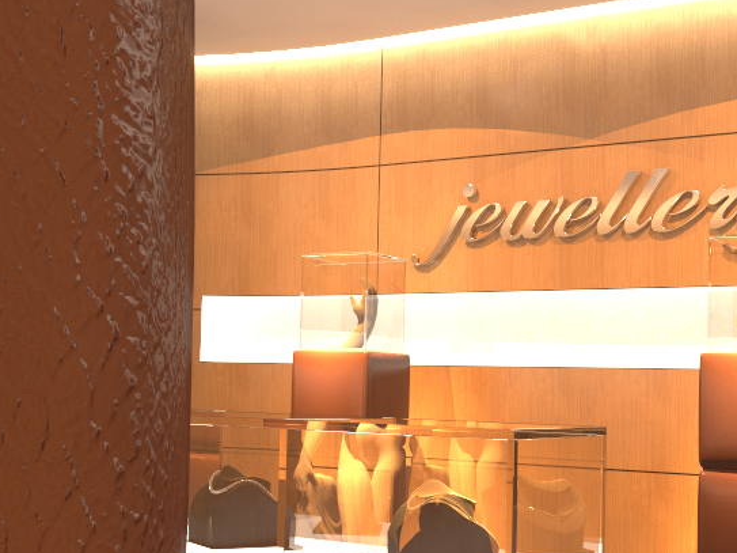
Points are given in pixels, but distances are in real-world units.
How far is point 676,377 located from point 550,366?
66 centimetres

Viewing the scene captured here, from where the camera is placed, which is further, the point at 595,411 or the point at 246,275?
the point at 246,275

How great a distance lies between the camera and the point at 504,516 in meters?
2.67

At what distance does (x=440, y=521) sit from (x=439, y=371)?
394 centimetres

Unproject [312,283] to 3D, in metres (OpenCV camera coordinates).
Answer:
(-0.29, 0.04, 6.24)

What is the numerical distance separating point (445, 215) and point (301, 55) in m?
1.40

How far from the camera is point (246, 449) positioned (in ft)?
9.97

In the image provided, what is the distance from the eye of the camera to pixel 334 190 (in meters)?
7.12

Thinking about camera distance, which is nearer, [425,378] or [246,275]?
[425,378]

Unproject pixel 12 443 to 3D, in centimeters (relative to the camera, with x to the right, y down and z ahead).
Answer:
(-8, 4, 25)

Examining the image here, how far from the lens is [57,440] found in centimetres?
26

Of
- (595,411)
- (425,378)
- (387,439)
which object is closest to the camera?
(387,439)

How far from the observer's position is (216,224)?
24.1 ft

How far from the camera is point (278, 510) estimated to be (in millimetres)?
2972

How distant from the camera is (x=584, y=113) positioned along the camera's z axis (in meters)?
6.40

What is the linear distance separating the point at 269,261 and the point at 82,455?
276 inches

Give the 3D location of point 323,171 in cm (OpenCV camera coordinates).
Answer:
(-27, -62, 717)

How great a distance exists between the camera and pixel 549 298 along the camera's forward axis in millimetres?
6402

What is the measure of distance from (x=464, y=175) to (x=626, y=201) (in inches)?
36.7

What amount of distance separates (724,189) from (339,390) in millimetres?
2110

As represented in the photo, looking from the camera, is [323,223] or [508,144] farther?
[323,223]

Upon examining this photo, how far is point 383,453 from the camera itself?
2.84 metres

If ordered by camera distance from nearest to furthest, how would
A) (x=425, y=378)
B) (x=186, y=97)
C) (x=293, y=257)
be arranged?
(x=186, y=97) < (x=425, y=378) < (x=293, y=257)
